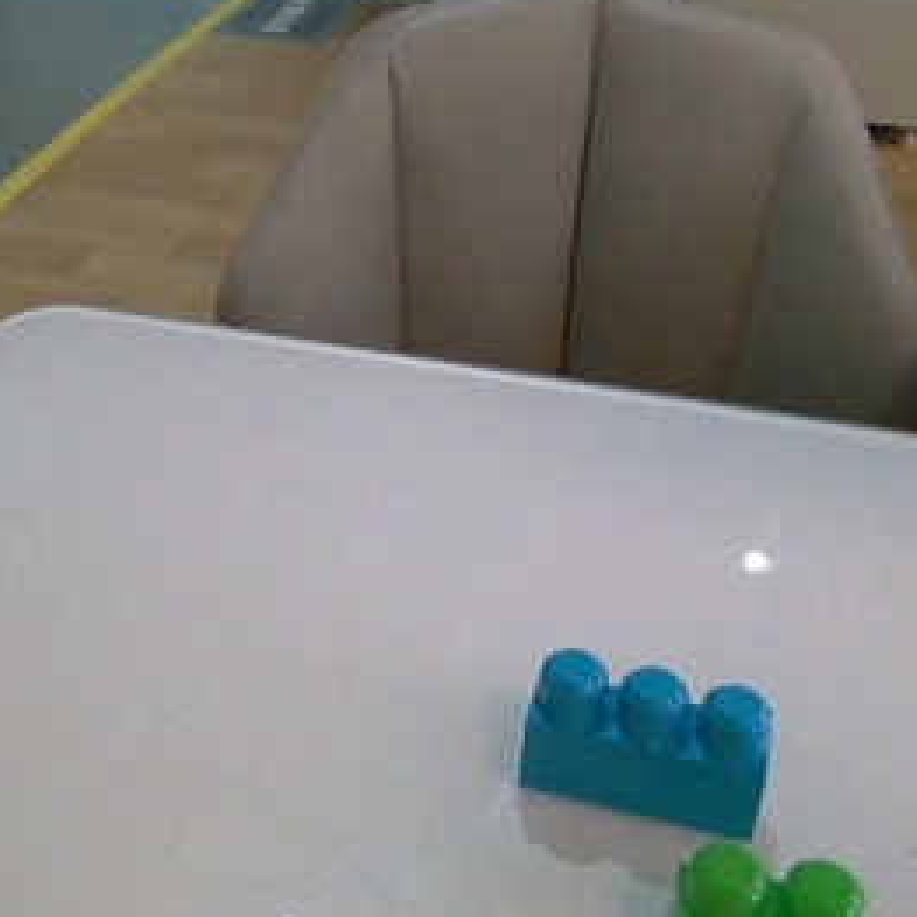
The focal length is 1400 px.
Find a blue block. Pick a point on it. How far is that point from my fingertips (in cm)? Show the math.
Where the fingertips would meet: at (505, 680), depth ≈ 10.2 cm
Blue block: at (642, 750), depth ≈ 54.3 cm
Ahead = object depth - fingertip depth = 54.3 - 10.2 = 44.1 cm
Right of the fingertips ≈ 9.2 cm
Down from the fingertips ≈ 12.0 cm
Straight-line distance = sqrt(ahead^2 + right^2 + down^2) = sqrt(44.1^2 + 9.2^2 + 12.0^2) = 46.6 cm
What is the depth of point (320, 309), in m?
0.958
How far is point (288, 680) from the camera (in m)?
0.635
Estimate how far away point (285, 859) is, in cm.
54.6
